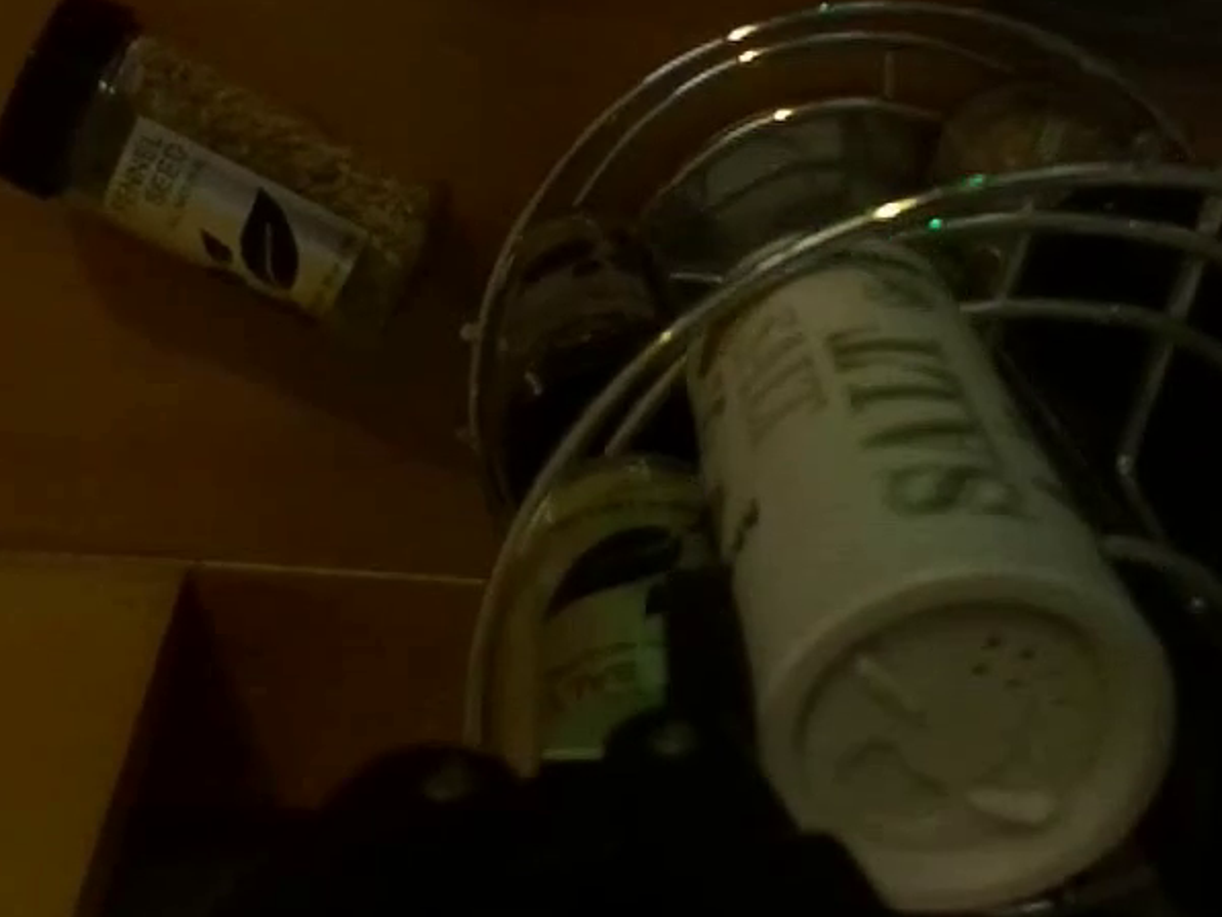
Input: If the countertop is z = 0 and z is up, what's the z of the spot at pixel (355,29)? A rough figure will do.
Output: It's 0.00 m up.
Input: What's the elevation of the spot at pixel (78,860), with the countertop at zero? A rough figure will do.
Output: It's 0.11 m up.
